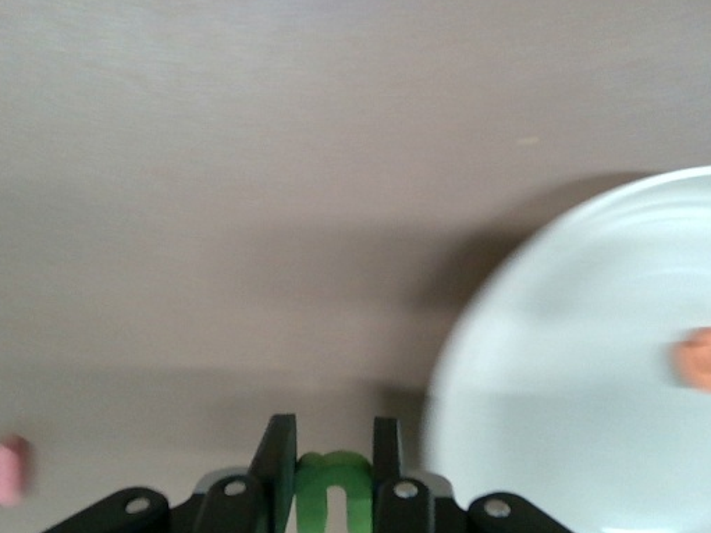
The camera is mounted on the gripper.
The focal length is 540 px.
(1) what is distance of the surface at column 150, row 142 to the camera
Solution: 20cm
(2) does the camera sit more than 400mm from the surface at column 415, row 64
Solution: no
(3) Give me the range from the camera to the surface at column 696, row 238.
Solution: 19cm
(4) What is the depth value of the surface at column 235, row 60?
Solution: 19cm
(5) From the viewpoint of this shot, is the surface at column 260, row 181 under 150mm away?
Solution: no
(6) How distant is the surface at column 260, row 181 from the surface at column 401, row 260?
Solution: 6cm
